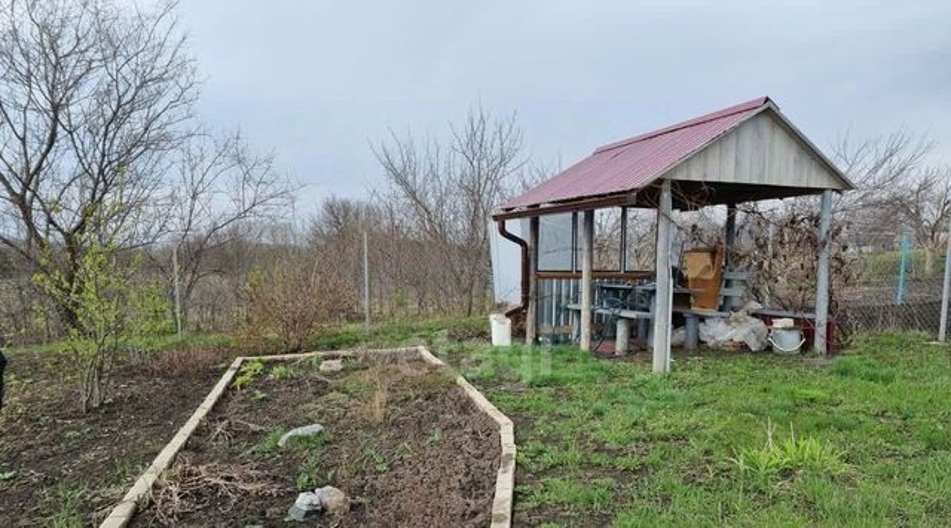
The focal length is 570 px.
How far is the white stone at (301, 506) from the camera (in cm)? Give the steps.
Edge pixels: (286, 518), (319, 498)
Actual span ≈ 21.7 cm
Span in the image = √((319 − 286)² + (518 − 498)²) = 39 px
Distance from the camera = focal length × actual span ÷ span in the image = 570 × 21.7 ÷ 39 = 317.2 cm
